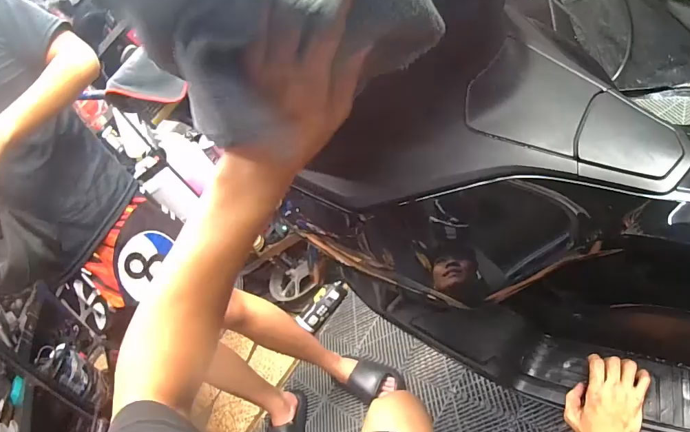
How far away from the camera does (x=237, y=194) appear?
1.013 feet

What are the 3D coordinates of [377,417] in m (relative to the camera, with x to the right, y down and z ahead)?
(0.046, 0.350, 0.675)

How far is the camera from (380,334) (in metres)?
1.313

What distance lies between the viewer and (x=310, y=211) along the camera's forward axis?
68.1 centimetres

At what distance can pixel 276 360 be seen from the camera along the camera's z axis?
5.201 ft

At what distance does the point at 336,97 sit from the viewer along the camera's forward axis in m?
0.299

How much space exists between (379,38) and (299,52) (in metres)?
0.057

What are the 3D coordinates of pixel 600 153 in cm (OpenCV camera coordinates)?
(27.2, -6.4, 39.0)

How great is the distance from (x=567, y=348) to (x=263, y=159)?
0.551 metres

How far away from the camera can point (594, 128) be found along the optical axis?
40.4 cm

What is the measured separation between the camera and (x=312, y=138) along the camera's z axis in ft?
1.018

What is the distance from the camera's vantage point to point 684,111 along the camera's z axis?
1.040 meters

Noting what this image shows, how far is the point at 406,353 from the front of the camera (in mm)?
1214

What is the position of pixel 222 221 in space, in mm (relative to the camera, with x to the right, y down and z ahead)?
(-93, 5, 312)
